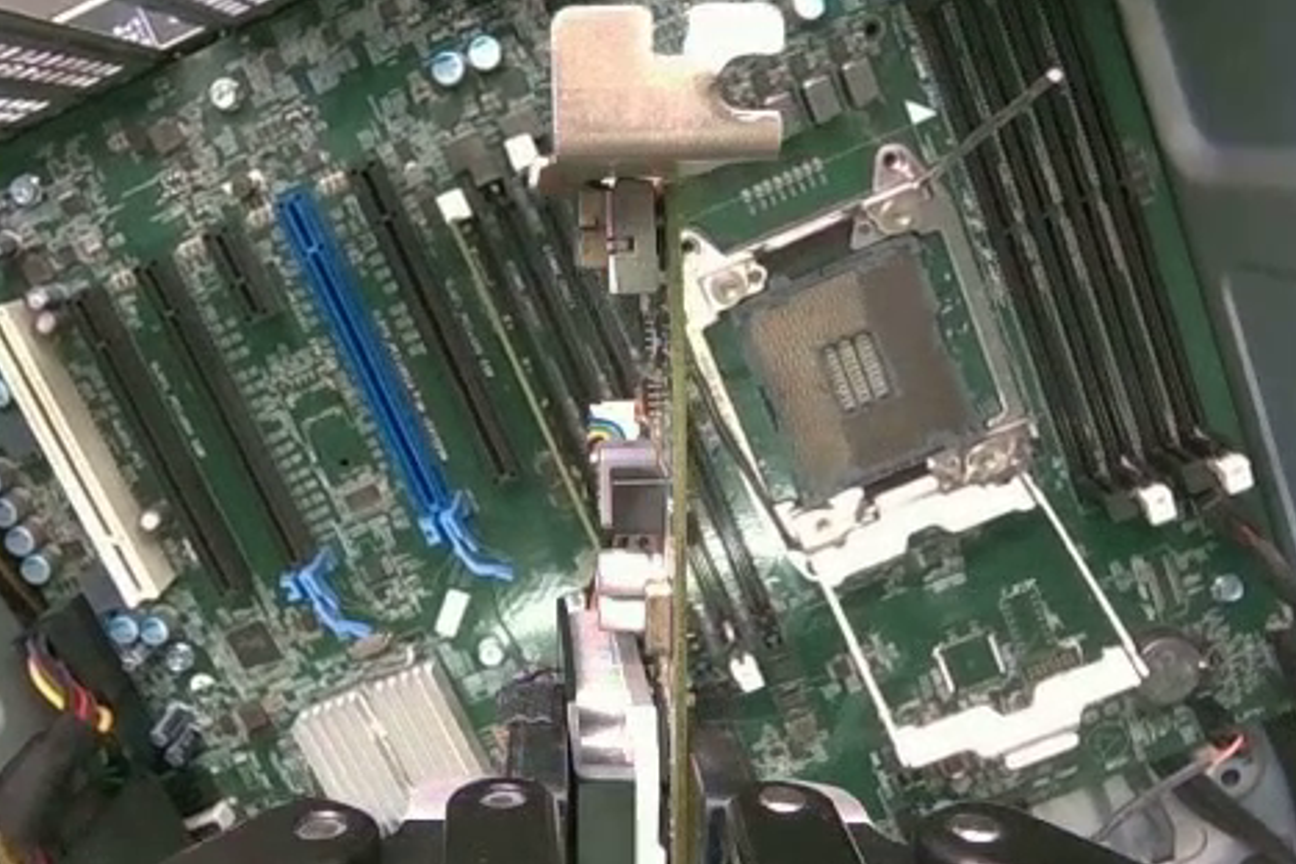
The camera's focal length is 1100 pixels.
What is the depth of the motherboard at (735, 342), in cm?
29.1
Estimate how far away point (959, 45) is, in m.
0.271
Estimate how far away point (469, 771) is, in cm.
30.8
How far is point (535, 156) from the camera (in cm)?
26.2
